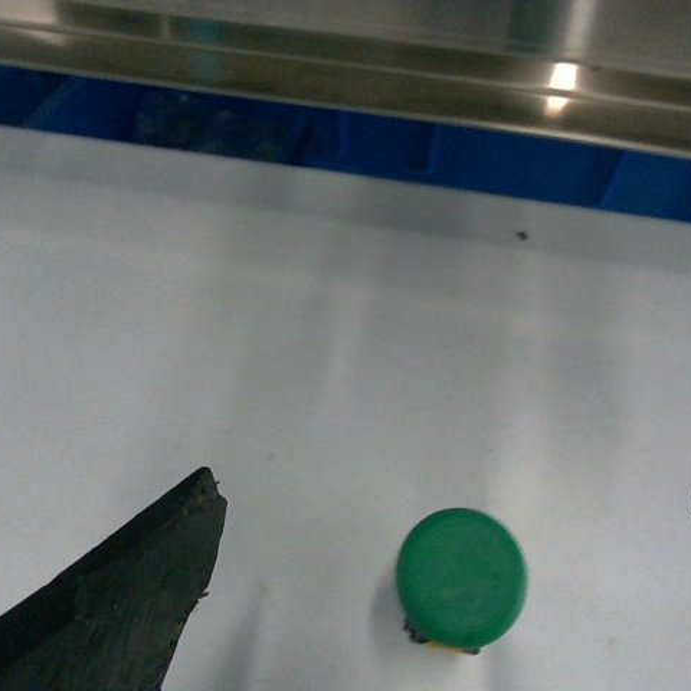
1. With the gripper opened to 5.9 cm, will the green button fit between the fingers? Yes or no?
Yes
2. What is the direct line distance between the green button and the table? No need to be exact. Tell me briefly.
roughly 15 cm
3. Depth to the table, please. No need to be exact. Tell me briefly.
Close to 28 cm.
